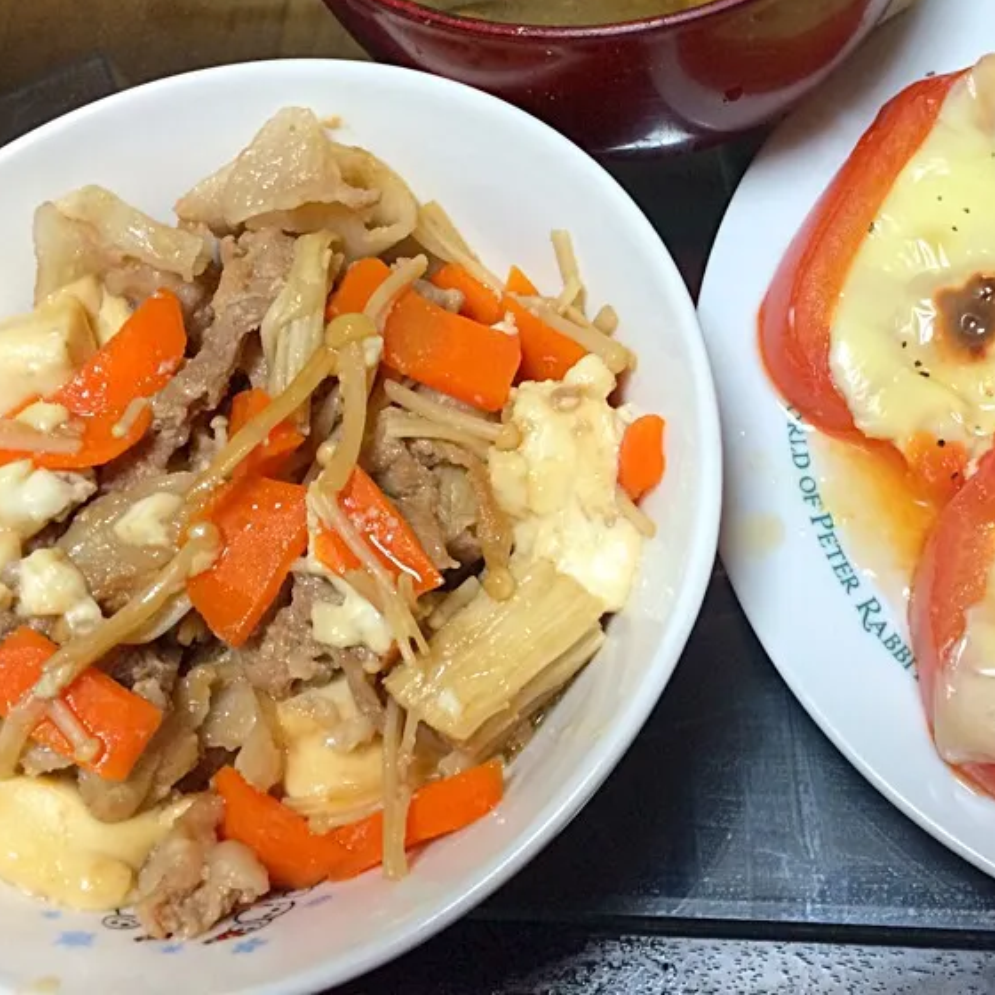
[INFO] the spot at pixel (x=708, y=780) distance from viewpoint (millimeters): 412
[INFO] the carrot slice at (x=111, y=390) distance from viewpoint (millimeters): 356
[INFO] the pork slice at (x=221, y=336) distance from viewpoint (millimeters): 363
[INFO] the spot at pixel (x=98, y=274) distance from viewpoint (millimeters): 375
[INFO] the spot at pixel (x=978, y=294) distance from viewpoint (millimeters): 417
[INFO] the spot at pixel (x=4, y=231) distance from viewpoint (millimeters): 375
